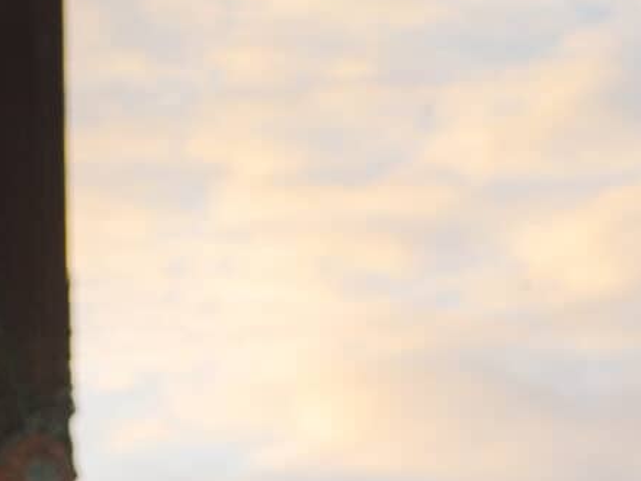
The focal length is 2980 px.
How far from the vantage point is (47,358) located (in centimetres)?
3514

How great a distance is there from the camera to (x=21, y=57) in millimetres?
36037

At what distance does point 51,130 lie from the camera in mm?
36100

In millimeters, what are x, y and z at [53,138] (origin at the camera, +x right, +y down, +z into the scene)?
(-3246, -1238, 36071)

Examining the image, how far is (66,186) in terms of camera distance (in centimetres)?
3621

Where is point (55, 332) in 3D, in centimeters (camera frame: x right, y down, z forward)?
(-314, 109, 3531)

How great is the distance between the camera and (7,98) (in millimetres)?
35934

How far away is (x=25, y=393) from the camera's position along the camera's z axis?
1373 inches

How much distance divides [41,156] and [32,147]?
151 millimetres

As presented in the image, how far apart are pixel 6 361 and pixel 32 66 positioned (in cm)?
373

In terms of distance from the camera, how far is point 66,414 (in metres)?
35.2

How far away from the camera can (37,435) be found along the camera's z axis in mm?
34766

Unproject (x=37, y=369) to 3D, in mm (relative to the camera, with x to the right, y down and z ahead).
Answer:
(-3340, 1529, 35011)

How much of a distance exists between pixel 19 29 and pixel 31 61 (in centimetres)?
41

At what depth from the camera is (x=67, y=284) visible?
3584 centimetres
